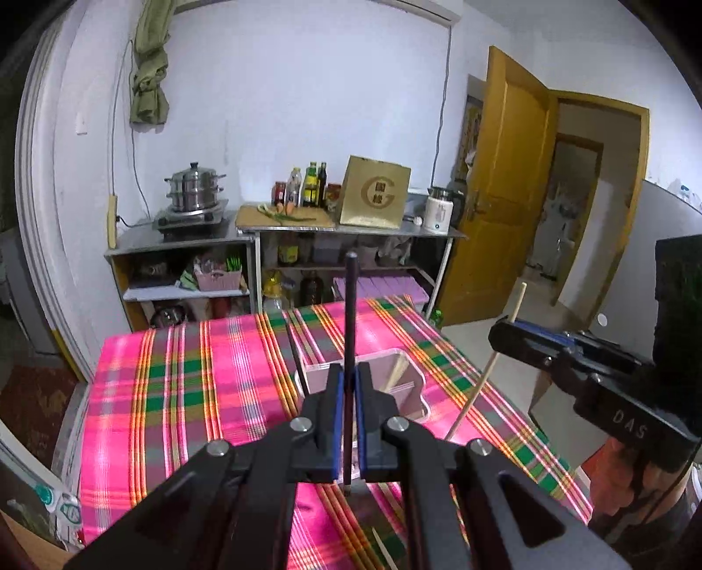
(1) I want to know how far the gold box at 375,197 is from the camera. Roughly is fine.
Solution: 1.2 m
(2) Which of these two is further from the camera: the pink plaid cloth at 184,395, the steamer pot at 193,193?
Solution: the steamer pot
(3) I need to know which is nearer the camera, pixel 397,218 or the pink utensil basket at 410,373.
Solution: the pink utensil basket at 410,373
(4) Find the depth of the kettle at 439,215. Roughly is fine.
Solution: 1.3 m
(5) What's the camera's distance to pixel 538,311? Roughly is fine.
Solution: 2.3 m
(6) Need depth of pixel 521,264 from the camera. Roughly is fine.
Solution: 1.9 m
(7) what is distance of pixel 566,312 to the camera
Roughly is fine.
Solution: 2.4 m
